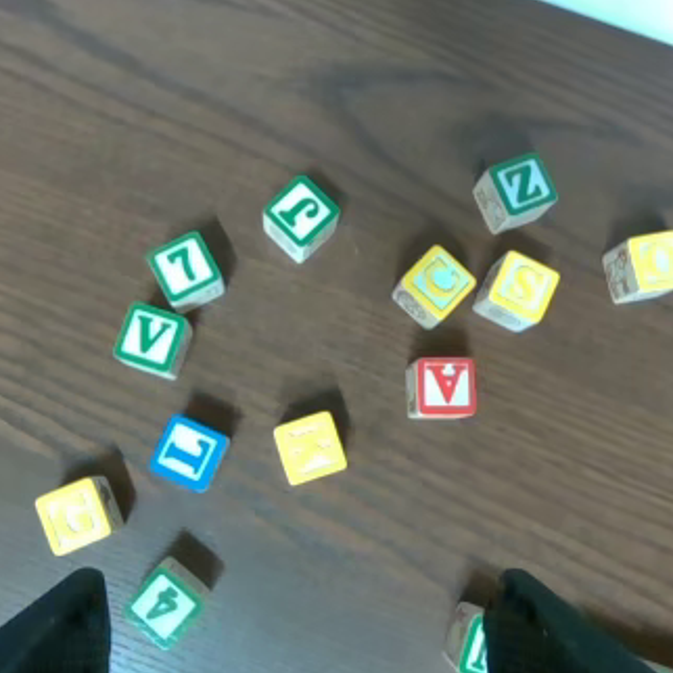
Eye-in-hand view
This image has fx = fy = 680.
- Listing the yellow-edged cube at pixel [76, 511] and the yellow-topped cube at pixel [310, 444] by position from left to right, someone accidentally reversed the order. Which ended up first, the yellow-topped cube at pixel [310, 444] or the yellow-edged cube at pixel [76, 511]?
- The yellow-topped cube.
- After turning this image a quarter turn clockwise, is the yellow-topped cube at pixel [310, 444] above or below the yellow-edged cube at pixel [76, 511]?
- Below.
